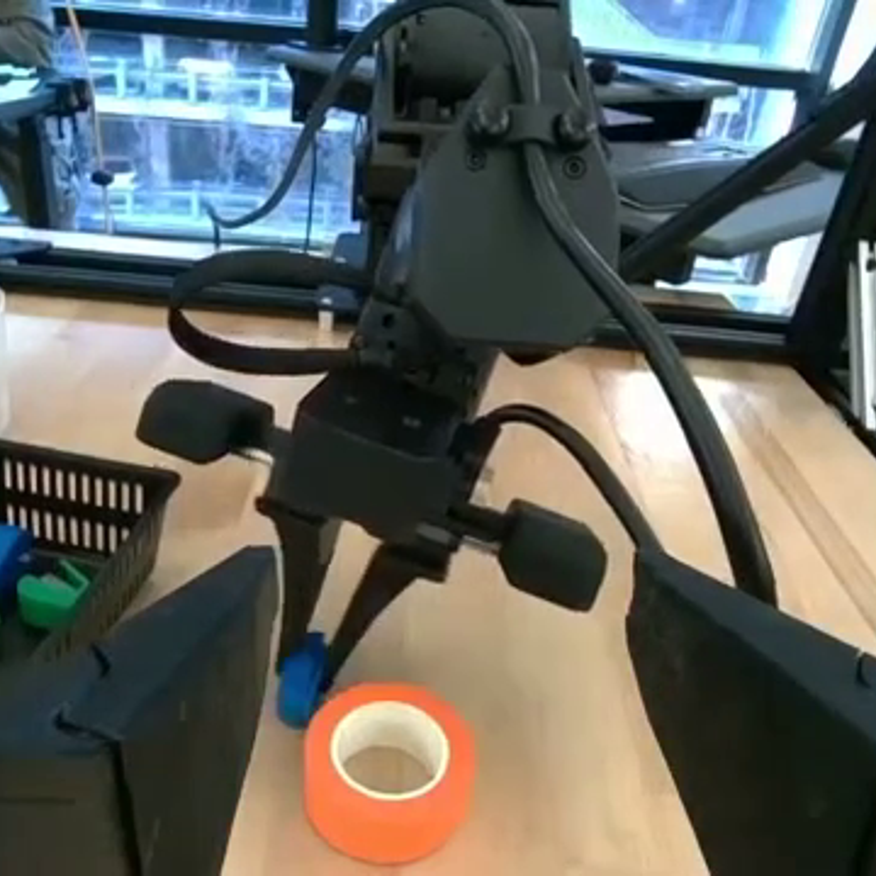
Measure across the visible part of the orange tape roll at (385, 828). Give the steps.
Actual size ≈ 6.0 cm
Edges: (305, 773), (473, 773)
Apparent size = 473 - 305 = 168 px
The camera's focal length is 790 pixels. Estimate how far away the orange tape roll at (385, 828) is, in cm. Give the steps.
Distance = focal length * actual size / apparent size = 790 * 6.0 / 168 = 28.2 cm
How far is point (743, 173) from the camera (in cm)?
61.2
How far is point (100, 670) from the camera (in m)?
0.069
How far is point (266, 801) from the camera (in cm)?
29.3
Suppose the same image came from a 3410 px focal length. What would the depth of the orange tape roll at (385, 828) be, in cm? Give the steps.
Distance = focal length * actual size / apparent size = 3410 * 6.0 / 168 = 121.8 cm
